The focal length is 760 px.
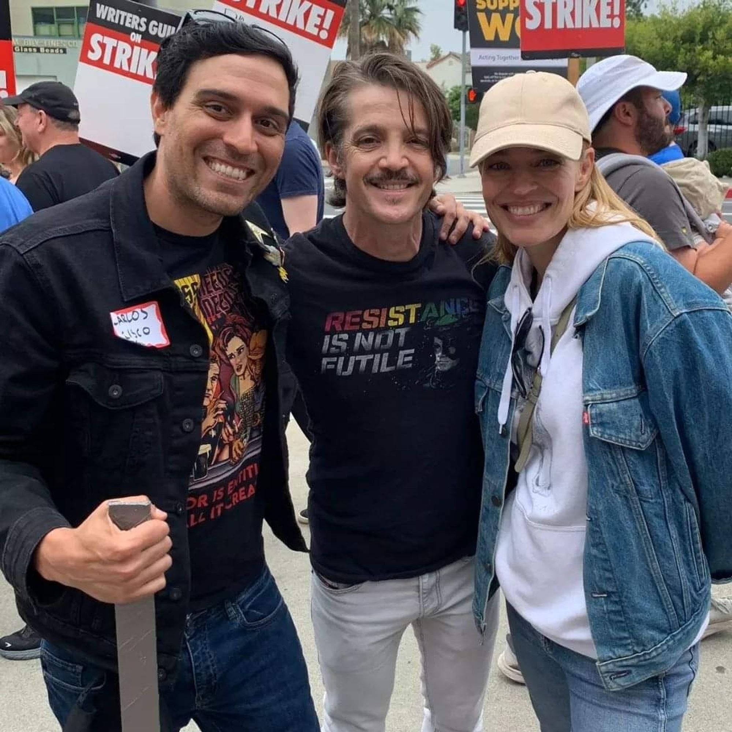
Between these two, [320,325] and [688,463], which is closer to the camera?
[688,463]

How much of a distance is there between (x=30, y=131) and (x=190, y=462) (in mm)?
3949

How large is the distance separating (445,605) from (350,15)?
114ft

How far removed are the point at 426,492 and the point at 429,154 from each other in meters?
0.87

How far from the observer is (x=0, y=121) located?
4.86 metres

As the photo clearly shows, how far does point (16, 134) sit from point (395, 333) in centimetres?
411

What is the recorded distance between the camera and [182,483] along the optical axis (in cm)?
153

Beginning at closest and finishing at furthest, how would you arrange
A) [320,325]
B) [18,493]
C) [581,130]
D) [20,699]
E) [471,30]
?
[18,493] < [581,130] < [320,325] < [20,699] < [471,30]

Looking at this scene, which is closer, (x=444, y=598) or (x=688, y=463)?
(x=688, y=463)

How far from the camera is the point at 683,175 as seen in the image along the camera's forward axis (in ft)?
9.53

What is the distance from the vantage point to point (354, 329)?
1.93 m

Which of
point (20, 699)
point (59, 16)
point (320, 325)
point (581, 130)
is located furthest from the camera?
point (59, 16)

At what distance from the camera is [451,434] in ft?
6.45

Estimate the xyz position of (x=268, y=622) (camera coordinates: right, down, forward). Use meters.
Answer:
(-0.23, 0.61, 1.81)

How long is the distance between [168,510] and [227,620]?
0.38 m

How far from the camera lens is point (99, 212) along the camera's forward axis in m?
1.51

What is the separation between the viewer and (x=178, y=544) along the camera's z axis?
1.51 meters

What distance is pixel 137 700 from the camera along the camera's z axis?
125 cm

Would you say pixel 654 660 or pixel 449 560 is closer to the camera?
pixel 654 660

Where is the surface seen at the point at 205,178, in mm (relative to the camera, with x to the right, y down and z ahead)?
(-329, -385, 1549)

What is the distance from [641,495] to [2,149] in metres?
4.87

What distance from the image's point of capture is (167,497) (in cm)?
150

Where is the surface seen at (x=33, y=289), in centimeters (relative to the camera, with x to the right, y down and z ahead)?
(-60, -14, 137)
